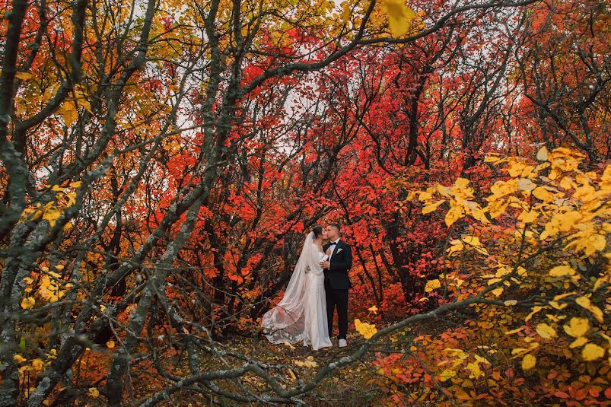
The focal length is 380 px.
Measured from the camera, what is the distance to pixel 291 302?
25.7 feet

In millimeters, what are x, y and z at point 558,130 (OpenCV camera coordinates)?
(6781, -1958, 10304)

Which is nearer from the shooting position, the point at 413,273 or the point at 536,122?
the point at 413,273

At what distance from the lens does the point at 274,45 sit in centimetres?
637

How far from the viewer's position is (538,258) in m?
4.54

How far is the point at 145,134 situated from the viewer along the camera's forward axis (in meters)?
6.67

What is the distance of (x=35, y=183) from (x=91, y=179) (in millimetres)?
3710

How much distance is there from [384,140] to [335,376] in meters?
5.95

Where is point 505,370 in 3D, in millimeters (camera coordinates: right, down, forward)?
(2202, 1842, 4251)

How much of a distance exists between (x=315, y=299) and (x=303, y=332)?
0.82m

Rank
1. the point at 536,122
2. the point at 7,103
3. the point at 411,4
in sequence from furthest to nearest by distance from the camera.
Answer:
the point at 536,122 > the point at 411,4 > the point at 7,103

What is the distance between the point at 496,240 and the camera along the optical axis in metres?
5.26

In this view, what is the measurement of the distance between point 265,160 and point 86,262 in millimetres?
3923

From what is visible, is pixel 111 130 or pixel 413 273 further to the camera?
pixel 413 273

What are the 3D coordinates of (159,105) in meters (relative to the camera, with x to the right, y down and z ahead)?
(-2.38, -1.60, 6.15)

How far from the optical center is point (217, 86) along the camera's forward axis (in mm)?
3793

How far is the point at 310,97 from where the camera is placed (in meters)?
9.01

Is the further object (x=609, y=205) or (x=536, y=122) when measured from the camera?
(x=536, y=122)

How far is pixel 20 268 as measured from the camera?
3.65 metres

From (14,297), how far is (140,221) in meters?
4.58

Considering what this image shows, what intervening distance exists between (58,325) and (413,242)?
6.69 meters

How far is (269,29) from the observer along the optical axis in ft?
26.6

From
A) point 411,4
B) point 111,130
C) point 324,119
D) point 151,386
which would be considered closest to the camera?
point 111,130
